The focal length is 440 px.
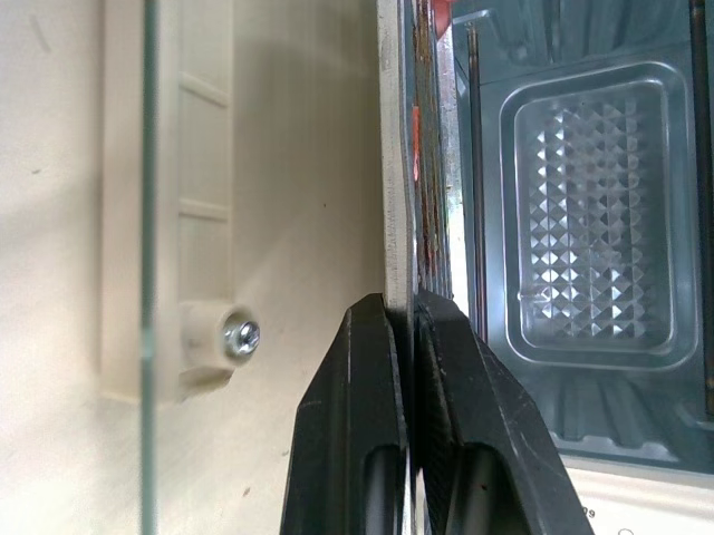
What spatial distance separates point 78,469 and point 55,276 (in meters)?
0.052

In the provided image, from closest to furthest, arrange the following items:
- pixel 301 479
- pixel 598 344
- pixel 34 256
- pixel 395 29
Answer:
pixel 301 479 < pixel 395 29 < pixel 34 256 < pixel 598 344

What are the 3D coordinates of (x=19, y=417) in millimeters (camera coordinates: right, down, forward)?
(-81, 37, 106)

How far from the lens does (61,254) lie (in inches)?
4.63

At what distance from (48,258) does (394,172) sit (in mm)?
95

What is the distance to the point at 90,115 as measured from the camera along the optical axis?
0.126 meters

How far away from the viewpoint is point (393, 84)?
0.081m

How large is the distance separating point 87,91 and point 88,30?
0.017 meters

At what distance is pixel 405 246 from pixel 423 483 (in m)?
0.039

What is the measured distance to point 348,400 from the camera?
0.205 feet

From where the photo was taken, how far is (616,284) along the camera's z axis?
17.31 inches

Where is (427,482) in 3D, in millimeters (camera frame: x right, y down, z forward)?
(12, 34, 68)

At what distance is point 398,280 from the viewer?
7.9 cm

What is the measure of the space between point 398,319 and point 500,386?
21 millimetres

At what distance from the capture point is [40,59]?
0.116 meters

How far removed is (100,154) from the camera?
127mm

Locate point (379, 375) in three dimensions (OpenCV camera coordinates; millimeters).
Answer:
(4, 16, 66)

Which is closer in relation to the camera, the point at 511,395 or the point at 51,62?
the point at 511,395

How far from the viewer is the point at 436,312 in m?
0.077

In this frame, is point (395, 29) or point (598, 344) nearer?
point (395, 29)

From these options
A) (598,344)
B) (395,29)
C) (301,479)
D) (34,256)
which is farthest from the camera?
(598,344)

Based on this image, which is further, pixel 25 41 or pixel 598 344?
pixel 598 344
